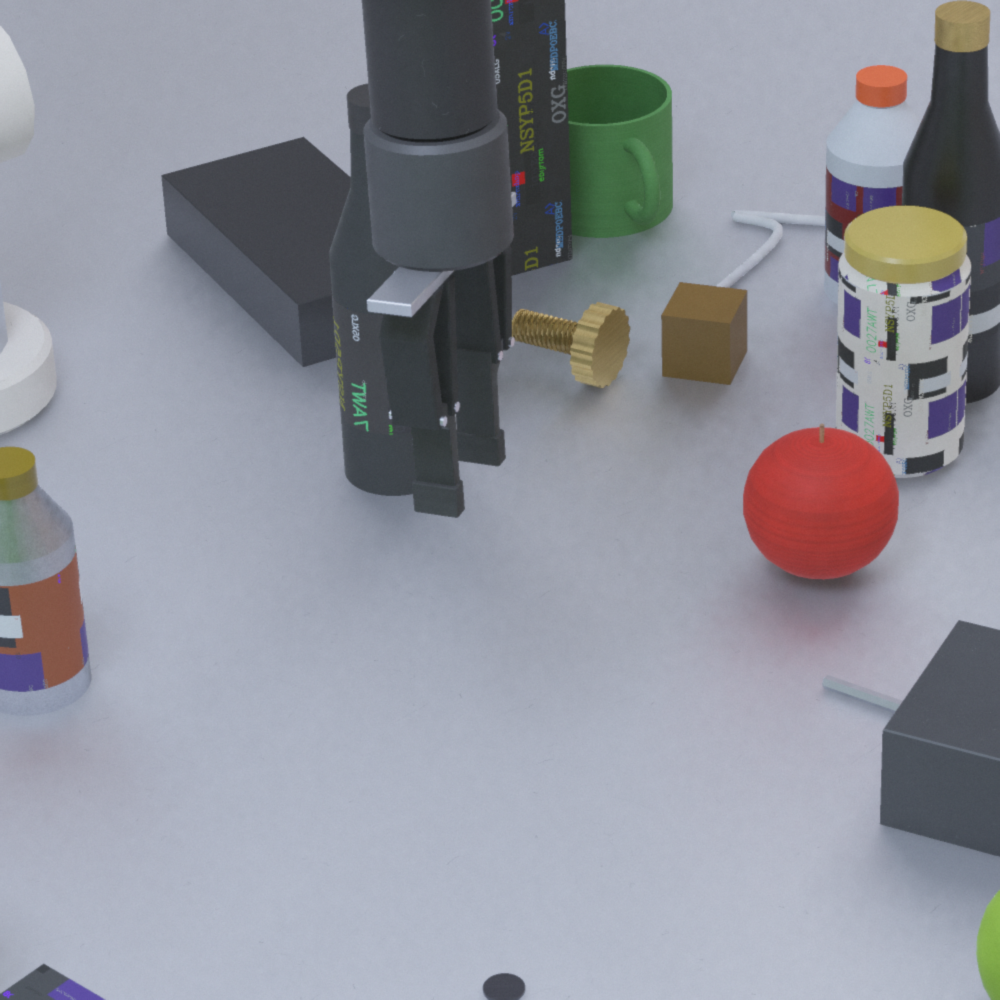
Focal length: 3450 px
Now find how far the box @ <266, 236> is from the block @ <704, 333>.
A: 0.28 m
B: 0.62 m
A
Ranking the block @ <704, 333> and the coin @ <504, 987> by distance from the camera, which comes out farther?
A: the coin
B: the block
B
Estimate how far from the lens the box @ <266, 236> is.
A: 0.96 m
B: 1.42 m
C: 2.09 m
C
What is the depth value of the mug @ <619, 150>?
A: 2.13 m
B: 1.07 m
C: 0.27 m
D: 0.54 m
A
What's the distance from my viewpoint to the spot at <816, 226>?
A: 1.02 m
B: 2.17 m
B
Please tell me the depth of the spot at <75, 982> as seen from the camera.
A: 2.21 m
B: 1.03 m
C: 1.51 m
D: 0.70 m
C
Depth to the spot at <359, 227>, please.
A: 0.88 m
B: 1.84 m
B
